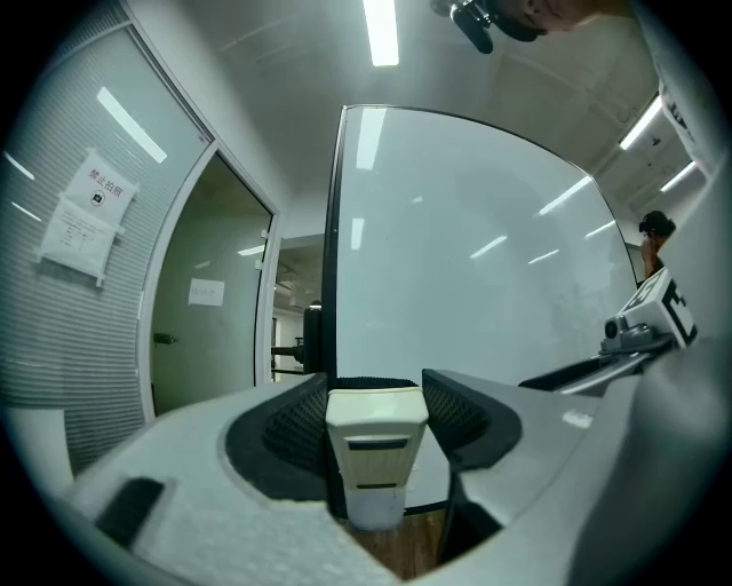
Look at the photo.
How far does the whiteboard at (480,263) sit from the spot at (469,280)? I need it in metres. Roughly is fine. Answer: 0.04 m
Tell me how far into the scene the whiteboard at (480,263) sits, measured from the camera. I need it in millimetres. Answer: 236 mm
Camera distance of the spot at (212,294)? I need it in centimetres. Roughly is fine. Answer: 102 cm
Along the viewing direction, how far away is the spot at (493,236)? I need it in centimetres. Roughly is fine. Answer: 25 cm
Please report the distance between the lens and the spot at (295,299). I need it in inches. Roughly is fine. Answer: 93 in
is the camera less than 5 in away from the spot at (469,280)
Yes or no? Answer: no
